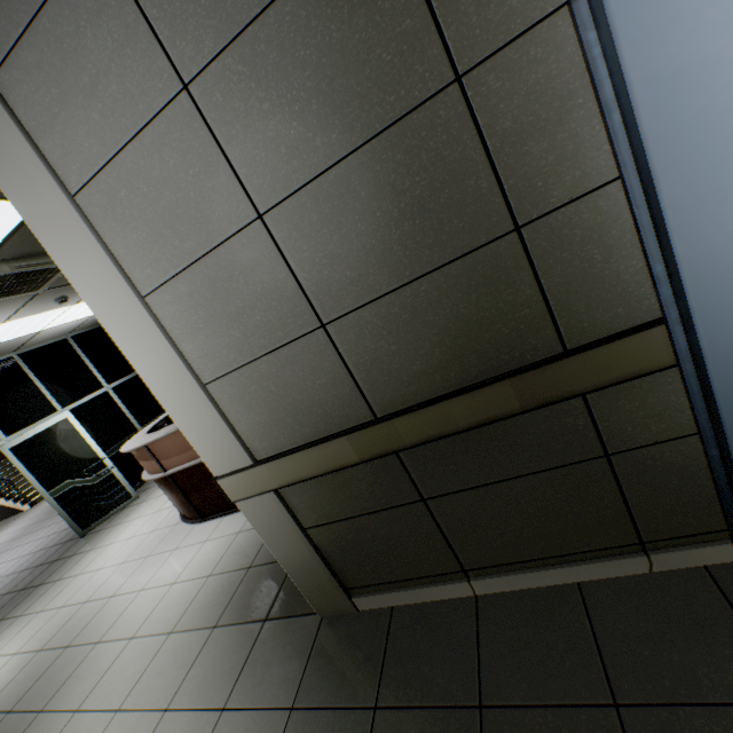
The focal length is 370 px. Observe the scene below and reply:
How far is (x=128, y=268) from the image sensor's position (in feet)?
5.45

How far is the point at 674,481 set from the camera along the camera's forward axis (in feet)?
4.80

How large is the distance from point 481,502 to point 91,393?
8.23 meters

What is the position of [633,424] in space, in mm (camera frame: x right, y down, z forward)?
(1028, 222, 1409)

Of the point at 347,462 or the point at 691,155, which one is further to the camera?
the point at 347,462

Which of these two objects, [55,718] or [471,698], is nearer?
[471,698]

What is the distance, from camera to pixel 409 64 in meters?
1.13

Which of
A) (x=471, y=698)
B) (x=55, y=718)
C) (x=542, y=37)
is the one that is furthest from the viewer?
(x=55, y=718)

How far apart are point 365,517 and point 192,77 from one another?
201 cm

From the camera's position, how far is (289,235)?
4.69 feet

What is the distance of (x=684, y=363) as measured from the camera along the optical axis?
3.71 feet

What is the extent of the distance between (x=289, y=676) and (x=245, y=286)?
6.99ft

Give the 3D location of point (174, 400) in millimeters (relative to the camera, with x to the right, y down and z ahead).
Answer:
(-978, 172, 1868)

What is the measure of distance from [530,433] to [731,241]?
0.87 m

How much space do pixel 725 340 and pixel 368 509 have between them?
5.10 feet

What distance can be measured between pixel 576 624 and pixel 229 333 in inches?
78.6

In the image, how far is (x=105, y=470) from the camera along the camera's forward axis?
6512mm

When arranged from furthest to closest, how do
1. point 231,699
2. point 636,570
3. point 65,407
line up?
point 65,407 → point 231,699 → point 636,570

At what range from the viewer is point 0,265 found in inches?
129

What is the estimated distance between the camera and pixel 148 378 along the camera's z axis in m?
1.85

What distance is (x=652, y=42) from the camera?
32.9 inches

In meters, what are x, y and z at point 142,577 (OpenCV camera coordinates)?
(-2.41, 2.27, 3.94)

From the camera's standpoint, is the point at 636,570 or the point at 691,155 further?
the point at 636,570
